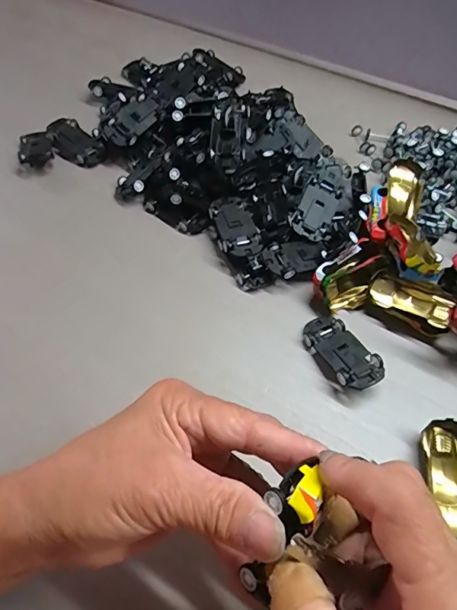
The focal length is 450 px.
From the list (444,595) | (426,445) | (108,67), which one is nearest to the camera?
(444,595)

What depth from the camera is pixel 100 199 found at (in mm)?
409

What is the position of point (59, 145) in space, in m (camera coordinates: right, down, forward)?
(-0.162, -0.152, 0.427)

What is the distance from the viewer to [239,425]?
194mm

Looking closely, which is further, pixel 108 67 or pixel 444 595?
pixel 108 67

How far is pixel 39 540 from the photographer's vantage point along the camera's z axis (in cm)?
18.1

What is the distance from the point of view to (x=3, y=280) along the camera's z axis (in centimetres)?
39.5

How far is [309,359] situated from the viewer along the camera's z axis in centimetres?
31.9

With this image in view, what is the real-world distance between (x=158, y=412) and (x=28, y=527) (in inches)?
2.64

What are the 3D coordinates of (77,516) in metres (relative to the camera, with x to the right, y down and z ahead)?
(-0.058, 0.082, 0.173)

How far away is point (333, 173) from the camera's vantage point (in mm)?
377

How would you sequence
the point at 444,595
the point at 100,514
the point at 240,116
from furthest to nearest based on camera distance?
the point at 240,116
the point at 100,514
the point at 444,595

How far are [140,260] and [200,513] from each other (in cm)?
27.2

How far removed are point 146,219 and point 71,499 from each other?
27.3 centimetres

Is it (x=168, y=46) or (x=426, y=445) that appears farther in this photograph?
(x=168, y=46)

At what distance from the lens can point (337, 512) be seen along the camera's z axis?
0.184 meters

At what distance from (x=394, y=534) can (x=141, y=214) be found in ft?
1.072

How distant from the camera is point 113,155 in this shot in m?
0.425

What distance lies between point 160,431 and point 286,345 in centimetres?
15.3

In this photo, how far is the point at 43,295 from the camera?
1.338 feet

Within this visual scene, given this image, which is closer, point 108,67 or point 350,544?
point 350,544

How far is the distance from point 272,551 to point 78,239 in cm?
32.9

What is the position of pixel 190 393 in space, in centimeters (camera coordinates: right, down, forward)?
(-1.8, 4.1, 20.5)
